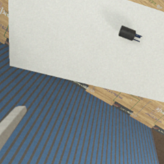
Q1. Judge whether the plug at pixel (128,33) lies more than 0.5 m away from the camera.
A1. No

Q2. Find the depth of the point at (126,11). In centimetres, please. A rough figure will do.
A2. About 34 cm

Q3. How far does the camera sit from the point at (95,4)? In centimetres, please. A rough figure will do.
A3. About 35 cm

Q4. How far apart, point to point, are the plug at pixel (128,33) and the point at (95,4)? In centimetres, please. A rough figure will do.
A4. About 9 cm

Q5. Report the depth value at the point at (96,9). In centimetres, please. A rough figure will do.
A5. About 35 cm

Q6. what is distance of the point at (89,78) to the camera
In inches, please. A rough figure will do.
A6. About 18 in

